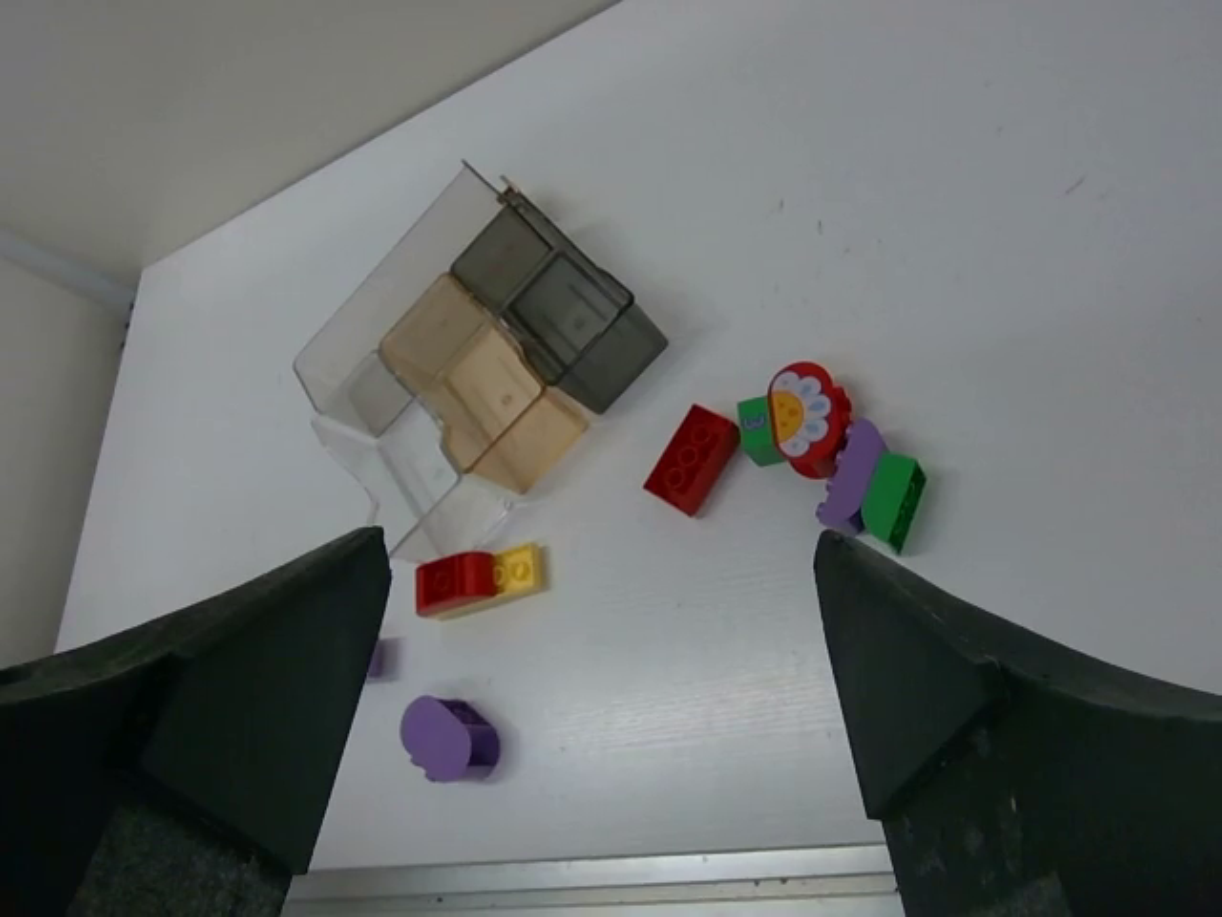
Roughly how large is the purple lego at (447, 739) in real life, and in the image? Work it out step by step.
Actual size ≈ 6.3 cm
Edges: (401, 739), (497, 739)
Size in pixels = 497 − 401 = 96 px
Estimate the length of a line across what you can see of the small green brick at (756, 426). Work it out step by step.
Actual size ≈ 4.2 cm
Edges: (749, 399), (766, 466)
Size in pixels = √((766 − 749)² + (466 − 399)²) = 69 px
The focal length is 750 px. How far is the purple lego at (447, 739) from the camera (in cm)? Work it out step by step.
Depth = focal length × actual size / size in pixels = 750 × 6.3 / 96 = 49.2 cm
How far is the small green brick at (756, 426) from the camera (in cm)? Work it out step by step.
Depth = focal length × actual size / size in pixels = 750 × 4.2 / 69 = 45.7 cm
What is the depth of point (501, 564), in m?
0.520
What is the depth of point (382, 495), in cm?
61.1
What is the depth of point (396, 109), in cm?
78.6
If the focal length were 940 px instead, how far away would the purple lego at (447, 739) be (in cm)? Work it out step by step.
Depth = focal length × actual size / size in pixels = 940 × 6.3 / 96 = 61.7 cm
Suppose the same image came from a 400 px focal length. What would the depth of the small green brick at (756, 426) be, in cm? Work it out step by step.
Depth = focal length × actual size / size in pixels = 400 × 4.2 / 69 = 24.3 cm
